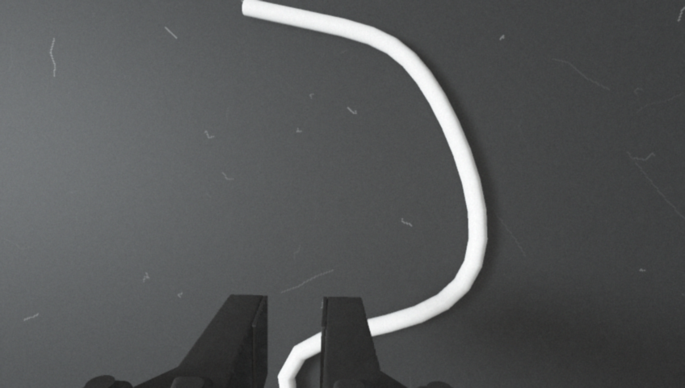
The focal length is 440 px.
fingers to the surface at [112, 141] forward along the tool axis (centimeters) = 7.6
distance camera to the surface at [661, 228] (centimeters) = 16.3
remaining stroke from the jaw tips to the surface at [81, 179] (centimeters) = 7.5
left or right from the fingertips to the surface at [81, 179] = left
